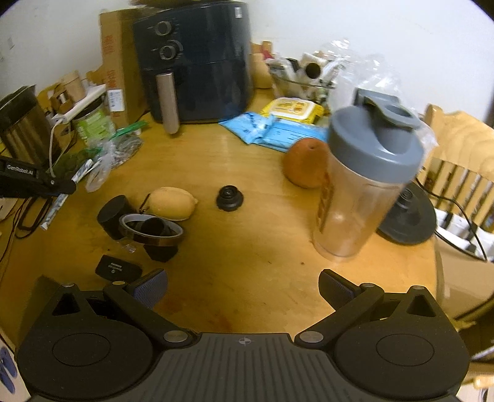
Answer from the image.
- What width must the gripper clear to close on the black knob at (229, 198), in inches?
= 1.5
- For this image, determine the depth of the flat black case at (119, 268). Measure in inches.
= 10.7
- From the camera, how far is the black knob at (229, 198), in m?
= 0.330
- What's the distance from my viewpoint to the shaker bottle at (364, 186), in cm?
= 17.1
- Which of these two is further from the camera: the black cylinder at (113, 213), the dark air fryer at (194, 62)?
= dark air fryer
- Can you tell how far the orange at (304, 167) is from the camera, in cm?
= 32.6
